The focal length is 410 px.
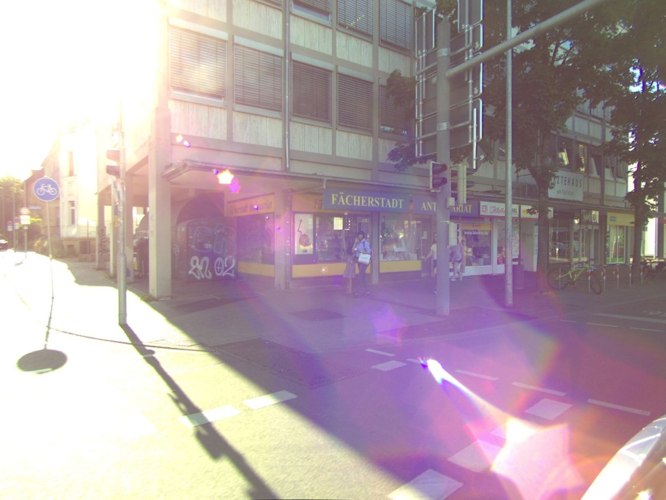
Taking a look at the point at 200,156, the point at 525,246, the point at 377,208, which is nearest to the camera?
the point at 200,156

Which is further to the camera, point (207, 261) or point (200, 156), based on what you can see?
point (207, 261)

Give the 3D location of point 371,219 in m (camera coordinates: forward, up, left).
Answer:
(14.20, 1.00, -1.29)

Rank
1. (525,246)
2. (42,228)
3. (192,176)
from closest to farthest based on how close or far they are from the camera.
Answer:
(192,176) → (525,246) → (42,228)

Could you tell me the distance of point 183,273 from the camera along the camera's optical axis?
1400 centimetres

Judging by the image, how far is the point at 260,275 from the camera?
13381 millimetres

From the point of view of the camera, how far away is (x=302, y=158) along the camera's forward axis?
12584 mm

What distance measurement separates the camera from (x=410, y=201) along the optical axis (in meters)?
15.4

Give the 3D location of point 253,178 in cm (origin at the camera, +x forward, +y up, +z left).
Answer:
(1023, 173, 201)

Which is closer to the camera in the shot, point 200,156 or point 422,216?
point 200,156

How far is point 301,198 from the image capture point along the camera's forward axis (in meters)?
12.6

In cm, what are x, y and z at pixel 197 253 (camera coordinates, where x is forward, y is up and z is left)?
(1388, -13, 467)

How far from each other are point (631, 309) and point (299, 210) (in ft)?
28.5

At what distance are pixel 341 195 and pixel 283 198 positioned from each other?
1844mm

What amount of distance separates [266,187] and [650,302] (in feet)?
35.9

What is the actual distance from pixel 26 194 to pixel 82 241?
2259 inches

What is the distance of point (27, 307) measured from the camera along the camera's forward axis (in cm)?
942

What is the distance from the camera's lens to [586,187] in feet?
77.8

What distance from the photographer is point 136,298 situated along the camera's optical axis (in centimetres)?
1003

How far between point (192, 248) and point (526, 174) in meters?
15.4

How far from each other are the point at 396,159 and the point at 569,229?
51.0 feet

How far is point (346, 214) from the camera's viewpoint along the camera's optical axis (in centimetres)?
1452
